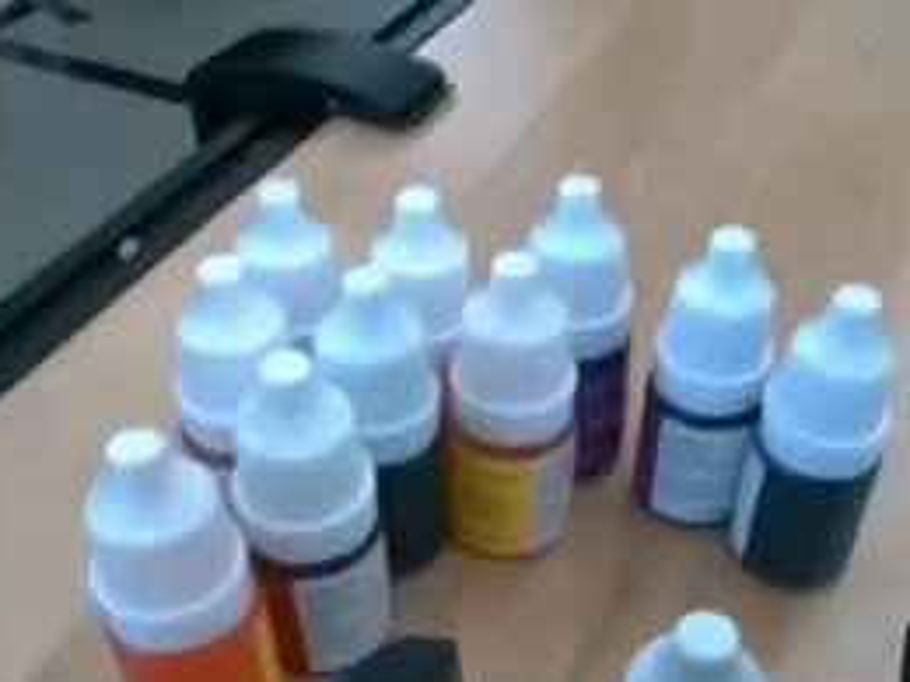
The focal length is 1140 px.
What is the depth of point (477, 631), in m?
0.165
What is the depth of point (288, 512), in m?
0.136
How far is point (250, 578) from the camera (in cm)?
13.5
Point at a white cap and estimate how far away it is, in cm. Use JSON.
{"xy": [579, 239], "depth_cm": 16.3}
